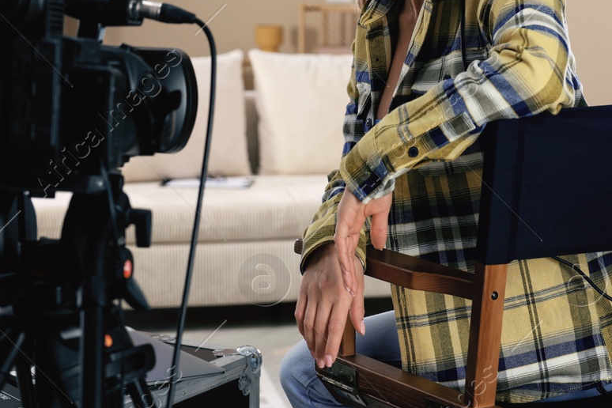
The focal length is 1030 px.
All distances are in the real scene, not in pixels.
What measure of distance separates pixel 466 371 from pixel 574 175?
0.25 m

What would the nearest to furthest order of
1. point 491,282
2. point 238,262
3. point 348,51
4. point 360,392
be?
1. point 491,282
2. point 360,392
3. point 238,262
4. point 348,51

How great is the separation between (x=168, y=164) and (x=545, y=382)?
2.63 metres

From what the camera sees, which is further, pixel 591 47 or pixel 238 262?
pixel 591 47

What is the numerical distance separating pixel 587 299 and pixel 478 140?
24 centimetres

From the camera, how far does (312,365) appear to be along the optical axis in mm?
1439

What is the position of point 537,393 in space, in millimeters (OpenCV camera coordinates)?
(276, 226, 1230)

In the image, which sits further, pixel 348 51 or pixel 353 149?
pixel 348 51

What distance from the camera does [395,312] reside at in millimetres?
1337

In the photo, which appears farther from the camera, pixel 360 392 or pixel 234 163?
pixel 234 163

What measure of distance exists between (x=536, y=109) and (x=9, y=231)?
0.55 m

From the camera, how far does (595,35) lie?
5595mm

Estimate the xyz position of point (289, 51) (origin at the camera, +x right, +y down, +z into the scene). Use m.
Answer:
(-0.09, -0.89, 6.03)

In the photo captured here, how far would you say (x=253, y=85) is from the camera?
4725mm

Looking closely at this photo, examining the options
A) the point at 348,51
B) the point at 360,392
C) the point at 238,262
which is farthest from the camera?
the point at 348,51

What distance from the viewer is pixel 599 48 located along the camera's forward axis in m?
5.60

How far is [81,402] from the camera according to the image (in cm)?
87

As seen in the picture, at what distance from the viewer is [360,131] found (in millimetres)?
1500

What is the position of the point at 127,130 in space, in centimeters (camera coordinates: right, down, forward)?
(-15, -6, 92)

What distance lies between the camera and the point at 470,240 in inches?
50.7

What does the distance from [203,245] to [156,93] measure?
2.43 meters

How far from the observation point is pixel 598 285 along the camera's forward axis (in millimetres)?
1264

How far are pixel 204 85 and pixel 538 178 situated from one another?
8.75 feet
